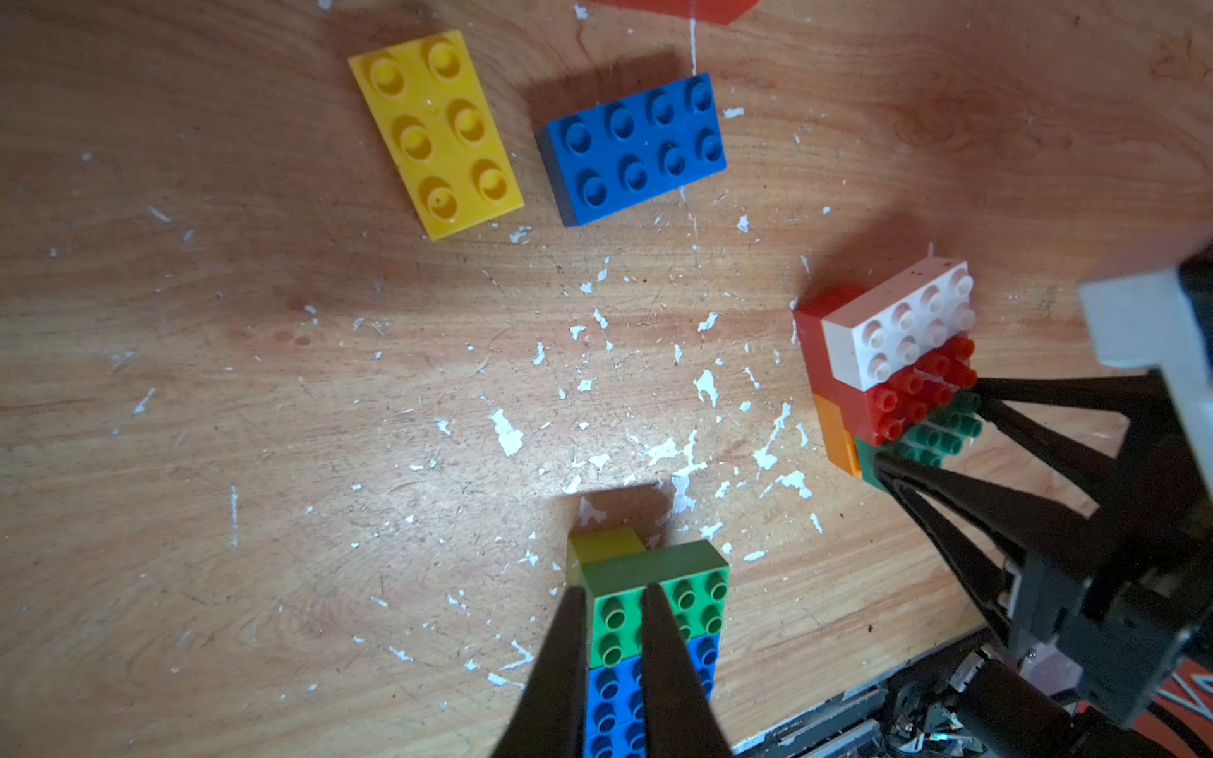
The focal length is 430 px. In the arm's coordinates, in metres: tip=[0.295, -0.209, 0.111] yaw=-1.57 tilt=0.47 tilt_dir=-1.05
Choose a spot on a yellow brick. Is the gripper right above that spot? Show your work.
Yellow brick: pixel (419, 83)
Going straight down, the gripper lands at: (522, 445)
Gap right in the picture ≈ -0.029 m
Gap up in the picture ≈ 0.116 m
Picture right, in the arm's axes = (cos(yaw), sin(yaw)) = (cos(-1.57), sin(-1.57)) = (0.001, -1.000)
Picture up, in the arm's axes = (-sin(yaw), cos(yaw)) = (1.000, 0.001)
Move = gap right × picture right + gap up × picture up = -0.029 × (0.001, -1.000) + 0.116 × (1.000, 0.001) = (0.116, 0.029) m
Target = tip + move = (0.295, -0.209) + (0.116, 0.029) = (0.411, -0.180) m
Distance to move = √(0.116² + 0.029²) = 0.120 m
Lined up (within 0.02 m)? 0.120 ≥ 0.02, so no
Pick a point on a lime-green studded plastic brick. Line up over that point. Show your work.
Lime-green studded plastic brick: pixel (688, 570)
Going straight down, the gripper lands at: (522, 445)
Gap right in the picture ≈ 0.060 m
Gap up in the picture ≈ -0.051 m
Picture right, in the arm's axes = (cos(yaw), sin(yaw)) = (cos(-1.57), sin(-1.57)) = (0.001, -1.000)
Picture up, in the arm's axes = (-sin(yaw), cos(yaw)) = (1.000, 0.001)
Move = gap right × picture right + gap up × picture up = 0.060 × (0.001, -1.000) + (-0.051) × (1.000, 0.001) = (-0.051, -0.060) m
Target = tip + move = (0.295, -0.209) + (-0.051, -0.060) = (0.244, -0.269) m
Distance to move = √((-0.051)² + (-0.060)²) = 0.079 m
Lined up before moving (within 0.02 m)? 0.079 ≥ 0.02, so no
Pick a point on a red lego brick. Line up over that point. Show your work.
Red lego brick: pixel (882, 412)
Going straight down, the gripper lands at: (522, 445)
Gap right in the picture ≈ 0.161 m
Gap up in the picture ≈ 0.004 m
Picture right, in the arm's axes = (cos(yaw), sin(yaw)) = (cos(-1.57), sin(-1.57)) = (0.001, -1.000)
Picture up, in the arm's axes = (-sin(yaw), cos(yaw)) = (1.000, 0.001)
Move = gap right × picture right + gap up × picture up = 0.161 × (0.001, -1.000) + 0.004 × (1.000, 0.001) = (0.004, -0.161) m
Target = tip + move = (0.295, -0.209) + (0.004, -0.161) = (0.299, -0.370) m
Distance to move = √(0.004² + (-0.161)²) = 0.161 m
Lined up before moving (within 0.02 m)? 0.161 ≥ 0.02, so no
